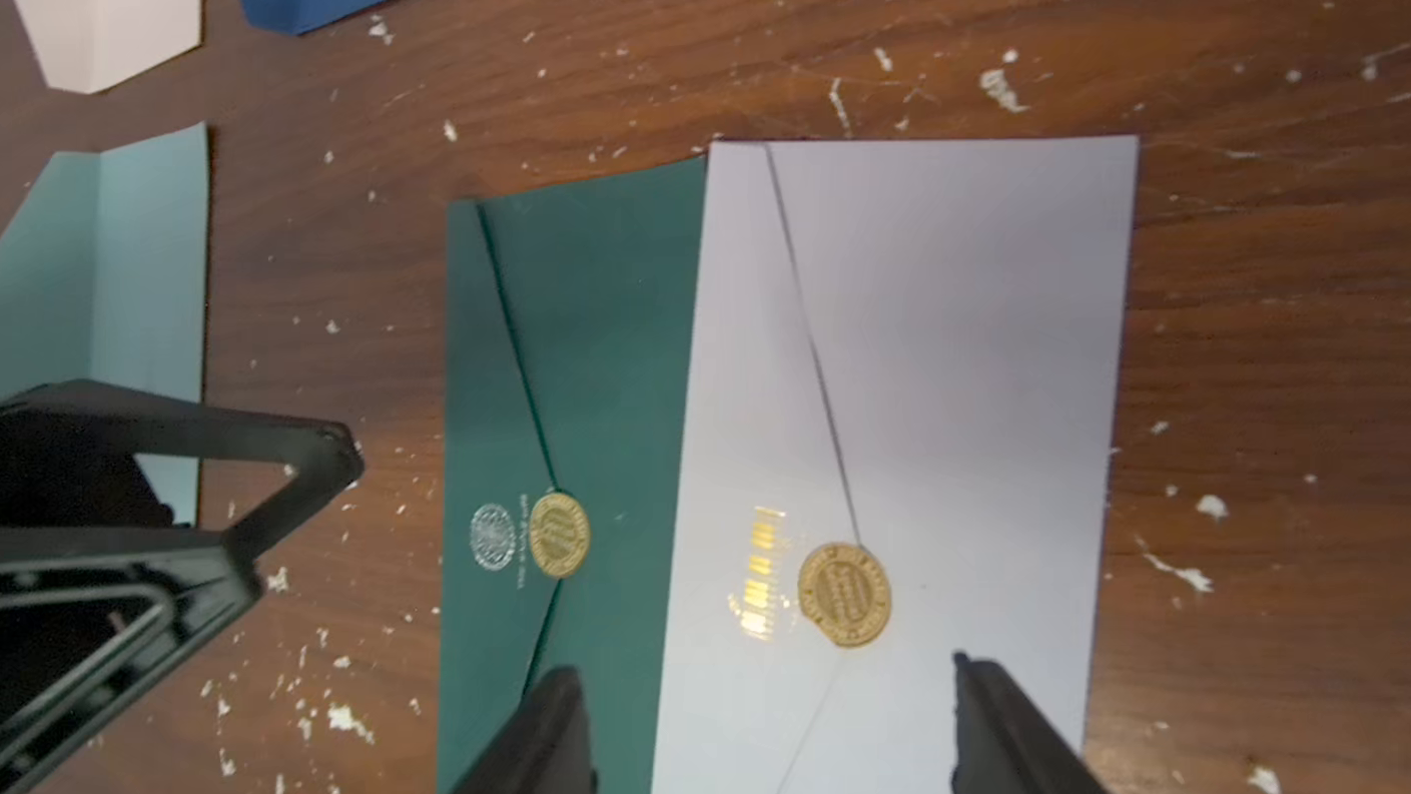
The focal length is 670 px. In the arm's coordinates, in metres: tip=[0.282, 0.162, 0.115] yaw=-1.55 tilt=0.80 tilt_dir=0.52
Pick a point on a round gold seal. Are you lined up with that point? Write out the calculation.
Round gold seal: pixel (840, 579)
Going straight down, the gripper lands at: (907, 599)
Offset right in the picture: about -0.018 m
Offset up in the picture: about 0.003 m
Picture right, in the arm's axes = (cos(yaw), sin(yaw)) = (cos(-1.55), sin(-1.55)) = (0.021, -1.000)
Picture up, in the arm's axes = (-sin(yaw), cos(yaw)) = (1.000, 0.021)
Move = offset right * picture right + offset up * picture up = -0.018 * (0.021, -1.000) + 0.003 * (1.000, 0.021) = (0.003, 0.018) m
New position = tip + move = (0.282, 0.162) + (0.003, 0.018) = (0.285, 0.180) m
Distance to move = sqrt(0.003^2 + 0.018^2) = 0.018 m
Lined up (within 0.02 m)? 0.018 < 0.02, so yes
